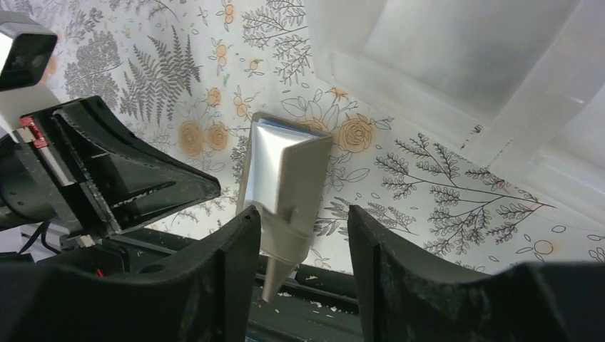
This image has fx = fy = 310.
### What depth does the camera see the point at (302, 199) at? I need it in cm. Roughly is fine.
23 centimetres

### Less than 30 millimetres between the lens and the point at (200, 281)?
No

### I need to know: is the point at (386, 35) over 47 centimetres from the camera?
No

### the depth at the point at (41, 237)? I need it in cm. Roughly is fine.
52 centimetres

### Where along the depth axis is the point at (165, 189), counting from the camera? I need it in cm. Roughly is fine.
24 centimetres

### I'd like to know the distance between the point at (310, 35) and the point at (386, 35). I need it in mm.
62 millimetres

